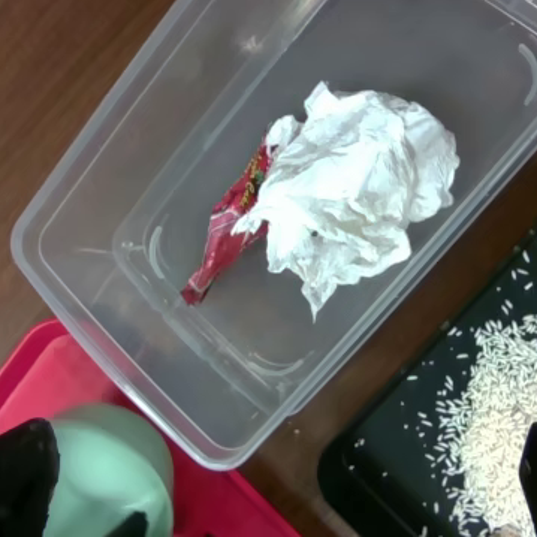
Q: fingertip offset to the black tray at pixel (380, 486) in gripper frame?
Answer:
5.9 centimeters right, 18.9 centimeters down and 15.4 centimeters forward
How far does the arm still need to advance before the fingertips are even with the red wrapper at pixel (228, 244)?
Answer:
About 23.3 centimeters
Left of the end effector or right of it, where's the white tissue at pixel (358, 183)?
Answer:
Right
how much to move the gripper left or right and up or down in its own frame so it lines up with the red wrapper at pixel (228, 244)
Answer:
4.2 centimeters left and 5.2 centimeters down
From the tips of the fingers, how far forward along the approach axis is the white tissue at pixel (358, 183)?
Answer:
About 21.6 centimeters
